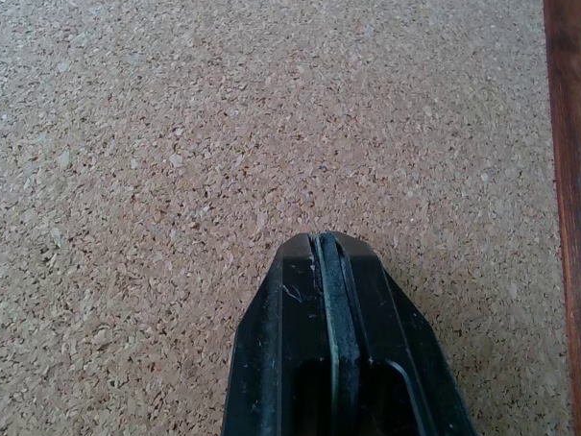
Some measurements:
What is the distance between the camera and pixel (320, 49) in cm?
13.9 cm

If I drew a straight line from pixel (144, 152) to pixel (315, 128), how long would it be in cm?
5.4 cm

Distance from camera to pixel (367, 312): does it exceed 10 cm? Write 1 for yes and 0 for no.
0

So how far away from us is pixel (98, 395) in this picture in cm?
8.5 cm

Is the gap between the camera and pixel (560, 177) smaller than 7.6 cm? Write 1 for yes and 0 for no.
0

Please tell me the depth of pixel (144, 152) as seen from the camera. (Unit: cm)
11.3 cm

